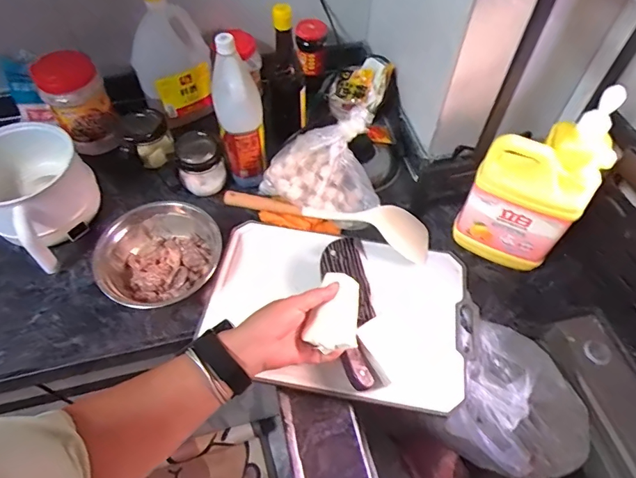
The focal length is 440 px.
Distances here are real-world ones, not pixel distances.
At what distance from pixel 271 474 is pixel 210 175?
85.5 centimetres

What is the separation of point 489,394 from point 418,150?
0.420 metres

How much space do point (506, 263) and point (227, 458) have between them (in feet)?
2.923

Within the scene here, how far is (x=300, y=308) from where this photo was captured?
457 mm

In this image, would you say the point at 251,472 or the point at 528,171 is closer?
the point at 528,171

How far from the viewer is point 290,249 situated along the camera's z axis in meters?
0.699

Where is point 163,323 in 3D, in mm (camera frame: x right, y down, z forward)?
(-221, 121, 630)

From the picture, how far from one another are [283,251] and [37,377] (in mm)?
378

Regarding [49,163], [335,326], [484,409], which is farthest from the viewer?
[49,163]

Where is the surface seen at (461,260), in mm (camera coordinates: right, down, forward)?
(232, 35, 709)

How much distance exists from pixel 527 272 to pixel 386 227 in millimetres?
234

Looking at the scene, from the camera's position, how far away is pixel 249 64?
80.9 cm

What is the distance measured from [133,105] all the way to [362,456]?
75.9cm

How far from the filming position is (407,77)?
3.189 ft

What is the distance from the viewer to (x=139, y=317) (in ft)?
2.083

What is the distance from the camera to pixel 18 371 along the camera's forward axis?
58.2 centimetres

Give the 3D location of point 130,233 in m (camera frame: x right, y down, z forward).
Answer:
(-0.288, -0.009, 0.673)

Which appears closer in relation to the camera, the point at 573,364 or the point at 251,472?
the point at 573,364

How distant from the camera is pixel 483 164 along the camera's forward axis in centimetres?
59.9

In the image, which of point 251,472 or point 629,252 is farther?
point 251,472

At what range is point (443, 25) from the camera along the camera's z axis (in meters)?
0.897

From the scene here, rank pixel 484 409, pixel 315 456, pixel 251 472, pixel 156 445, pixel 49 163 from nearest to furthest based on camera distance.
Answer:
pixel 156 445 → pixel 315 456 → pixel 484 409 → pixel 49 163 → pixel 251 472

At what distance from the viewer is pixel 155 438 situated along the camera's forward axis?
37.9 centimetres
